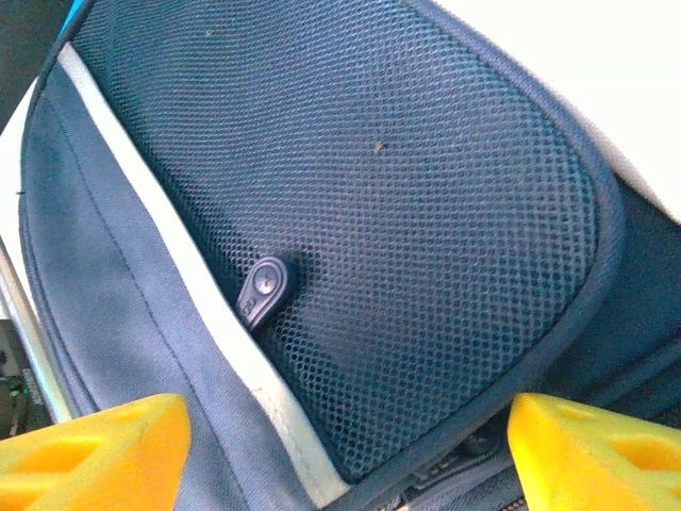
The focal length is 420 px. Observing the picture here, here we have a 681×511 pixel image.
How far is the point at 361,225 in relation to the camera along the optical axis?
4.46 inches

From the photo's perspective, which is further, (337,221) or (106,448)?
(337,221)

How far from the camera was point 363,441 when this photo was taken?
0.103 metres

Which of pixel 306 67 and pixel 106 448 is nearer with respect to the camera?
pixel 106 448

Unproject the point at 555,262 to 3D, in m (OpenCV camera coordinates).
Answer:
(0.047, 0.002, 0.090)

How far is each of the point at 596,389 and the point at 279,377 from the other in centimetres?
7.9

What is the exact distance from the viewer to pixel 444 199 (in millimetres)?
104

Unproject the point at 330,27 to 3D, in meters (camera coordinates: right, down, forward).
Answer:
(-0.004, -0.068, 0.124)

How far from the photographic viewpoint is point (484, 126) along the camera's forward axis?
0.101 metres

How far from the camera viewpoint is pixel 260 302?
12.0 centimetres

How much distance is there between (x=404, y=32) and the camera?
0.112 m

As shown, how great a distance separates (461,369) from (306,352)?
4.1 cm

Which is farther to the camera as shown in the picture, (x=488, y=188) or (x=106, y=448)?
(x=488, y=188)

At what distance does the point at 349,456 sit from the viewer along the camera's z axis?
4.08 inches

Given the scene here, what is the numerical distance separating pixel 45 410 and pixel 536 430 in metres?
0.417

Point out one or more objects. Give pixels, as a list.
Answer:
- mesh pocket (405, 214)

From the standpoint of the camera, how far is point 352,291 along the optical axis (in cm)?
11.1

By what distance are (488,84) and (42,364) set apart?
0.437m
